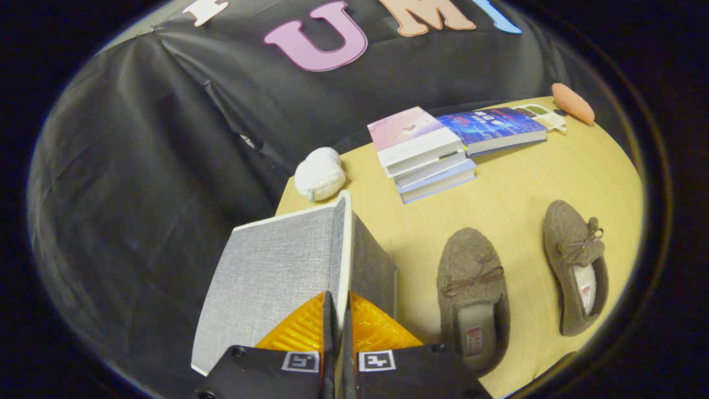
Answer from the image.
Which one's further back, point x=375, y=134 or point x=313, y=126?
Point x=313, y=126.
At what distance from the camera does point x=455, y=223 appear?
34.0 cm.
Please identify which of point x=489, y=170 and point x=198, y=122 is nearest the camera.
Point x=489, y=170.
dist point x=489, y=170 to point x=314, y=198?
41.4 cm.
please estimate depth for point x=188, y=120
47.4 cm.
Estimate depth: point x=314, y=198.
51.4 cm.
